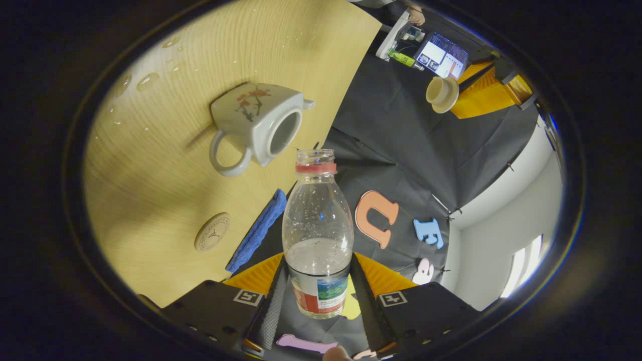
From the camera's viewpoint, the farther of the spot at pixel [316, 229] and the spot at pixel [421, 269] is the spot at pixel [421, 269].
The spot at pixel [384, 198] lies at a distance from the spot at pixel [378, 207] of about 73mm.
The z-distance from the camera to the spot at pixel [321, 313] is 116mm.
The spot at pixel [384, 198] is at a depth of 831mm.
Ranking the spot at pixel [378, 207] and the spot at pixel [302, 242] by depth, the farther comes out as the spot at pixel [378, 207].
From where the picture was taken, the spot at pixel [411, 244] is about 781mm away.
